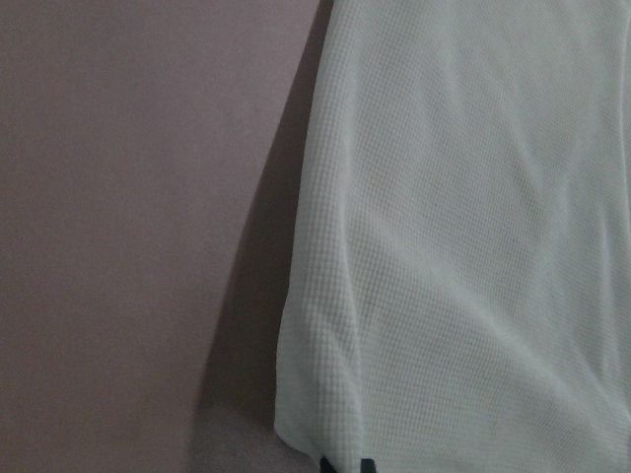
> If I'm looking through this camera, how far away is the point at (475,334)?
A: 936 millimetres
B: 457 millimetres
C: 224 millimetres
C: 224 millimetres
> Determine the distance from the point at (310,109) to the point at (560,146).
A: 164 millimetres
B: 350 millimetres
A: 164 millimetres
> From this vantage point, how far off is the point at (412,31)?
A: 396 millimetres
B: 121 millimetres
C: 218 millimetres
C: 218 millimetres
